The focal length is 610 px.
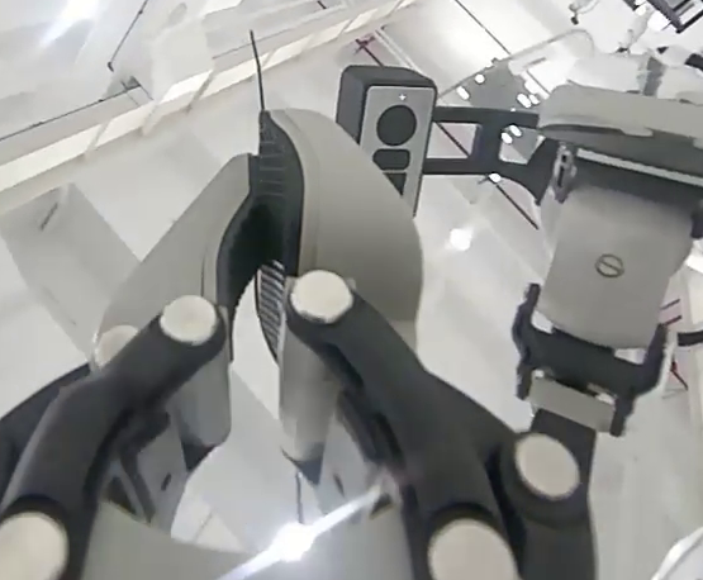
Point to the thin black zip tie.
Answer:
(257, 71)

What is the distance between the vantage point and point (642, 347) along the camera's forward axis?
9.29 inches

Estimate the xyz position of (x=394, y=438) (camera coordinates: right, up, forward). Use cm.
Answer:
(0.6, -1.7, 7.8)

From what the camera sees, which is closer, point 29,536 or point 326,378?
point 29,536

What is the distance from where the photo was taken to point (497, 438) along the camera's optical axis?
0.278 feet

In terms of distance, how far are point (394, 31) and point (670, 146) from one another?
6711mm

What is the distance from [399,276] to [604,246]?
0.494ft

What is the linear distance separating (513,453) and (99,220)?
410.2 cm

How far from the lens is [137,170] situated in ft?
13.516

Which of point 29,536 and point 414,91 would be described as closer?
point 29,536

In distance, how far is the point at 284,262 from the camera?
0.110 metres

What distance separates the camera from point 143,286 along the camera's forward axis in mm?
99

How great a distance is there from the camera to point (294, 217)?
105 millimetres

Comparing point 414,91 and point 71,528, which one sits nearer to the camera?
point 71,528

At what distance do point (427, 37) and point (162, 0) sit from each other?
318.8 cm

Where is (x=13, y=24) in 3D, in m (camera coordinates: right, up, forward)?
(-2.192, 1.731, 3.523)

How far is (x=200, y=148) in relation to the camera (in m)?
4.492

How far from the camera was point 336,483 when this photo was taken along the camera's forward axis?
9.6 centimetres
